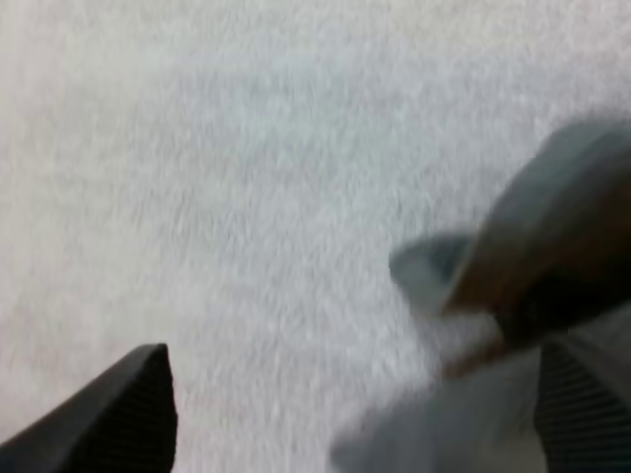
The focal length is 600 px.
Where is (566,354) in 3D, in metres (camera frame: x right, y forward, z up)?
(0.039, 0.096, -0.017)

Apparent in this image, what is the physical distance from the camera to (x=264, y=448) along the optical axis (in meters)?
0.35

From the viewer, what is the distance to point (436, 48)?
1.124ft

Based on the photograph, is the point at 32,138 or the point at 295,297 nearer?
the point at 295,297

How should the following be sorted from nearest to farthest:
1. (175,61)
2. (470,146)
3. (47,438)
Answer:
(47,438) → (470,146) → (175,61)

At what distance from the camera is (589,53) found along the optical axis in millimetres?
304

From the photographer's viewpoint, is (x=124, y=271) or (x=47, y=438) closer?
(x=47, y=438)

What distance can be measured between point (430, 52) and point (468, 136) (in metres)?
0.06

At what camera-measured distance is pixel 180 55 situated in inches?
17.01

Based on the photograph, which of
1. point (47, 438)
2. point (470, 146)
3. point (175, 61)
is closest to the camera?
point (47, 438)

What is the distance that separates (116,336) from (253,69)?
0.675 feet

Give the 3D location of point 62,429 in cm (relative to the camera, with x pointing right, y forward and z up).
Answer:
(-3.4, 8.0, -2.4)

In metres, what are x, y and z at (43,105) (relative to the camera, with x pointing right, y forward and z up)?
(-0.226, 0.492, 0.114)

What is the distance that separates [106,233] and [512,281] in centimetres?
30.2

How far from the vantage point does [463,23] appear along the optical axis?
337mm

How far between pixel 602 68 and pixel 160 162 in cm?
28.5

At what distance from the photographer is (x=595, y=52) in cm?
30.3

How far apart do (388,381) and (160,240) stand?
189 mm

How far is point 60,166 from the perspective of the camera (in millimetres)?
472

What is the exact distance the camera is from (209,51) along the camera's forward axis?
16.55 inches

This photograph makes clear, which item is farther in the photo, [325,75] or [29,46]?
[29,46]

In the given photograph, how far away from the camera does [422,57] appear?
0.35 m

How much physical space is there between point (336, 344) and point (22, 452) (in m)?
0.28
